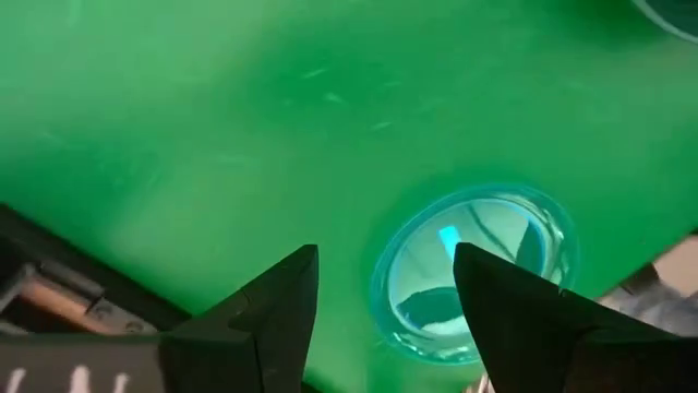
To line the gripper up with the cyan plate at x=425, y=268, it needs to move 4.6 centimeters to the right.
Along the tool axis, the cyan plate at x=425, y=268 sits beyond the tool tip by 14.1 centimeters.
